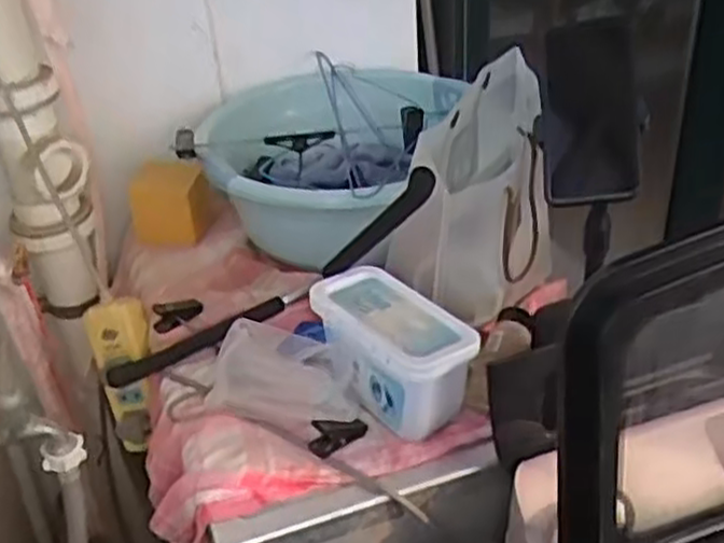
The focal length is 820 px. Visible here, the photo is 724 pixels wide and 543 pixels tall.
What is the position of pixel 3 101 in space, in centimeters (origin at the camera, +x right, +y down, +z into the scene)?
(-40.4, -19.1, 91.8)

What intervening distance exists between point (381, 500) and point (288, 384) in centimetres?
13.2

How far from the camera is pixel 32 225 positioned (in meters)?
1.05

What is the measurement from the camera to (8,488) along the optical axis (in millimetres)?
1169

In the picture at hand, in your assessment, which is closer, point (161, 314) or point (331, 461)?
point (331, 461)

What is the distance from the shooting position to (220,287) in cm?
96.2

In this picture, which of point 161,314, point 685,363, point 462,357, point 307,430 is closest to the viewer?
point 462,357

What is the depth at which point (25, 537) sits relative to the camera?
4.102 feet

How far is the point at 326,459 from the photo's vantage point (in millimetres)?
730

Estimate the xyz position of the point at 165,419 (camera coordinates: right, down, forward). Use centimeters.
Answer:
(-18.7, 14.1, 77.7)

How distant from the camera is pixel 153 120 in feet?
3.89

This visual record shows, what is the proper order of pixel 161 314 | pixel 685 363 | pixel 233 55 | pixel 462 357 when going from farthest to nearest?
pixel 233 55, pixel 685 363, pixel 161 314, pixel 462 357

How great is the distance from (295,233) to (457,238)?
0.675 feet

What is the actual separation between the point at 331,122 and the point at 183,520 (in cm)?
53.8

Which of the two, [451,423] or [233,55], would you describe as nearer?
[451,423]

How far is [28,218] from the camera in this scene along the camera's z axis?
3.432 ft

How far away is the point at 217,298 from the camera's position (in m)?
0.96

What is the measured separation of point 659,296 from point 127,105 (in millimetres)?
867

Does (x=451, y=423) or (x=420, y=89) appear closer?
(x=451, y=423)

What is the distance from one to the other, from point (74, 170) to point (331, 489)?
566 millimetres

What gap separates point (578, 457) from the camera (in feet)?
1.98

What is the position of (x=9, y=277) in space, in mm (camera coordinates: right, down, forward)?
(-389, 7, 897)

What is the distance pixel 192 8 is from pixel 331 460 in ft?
2.19
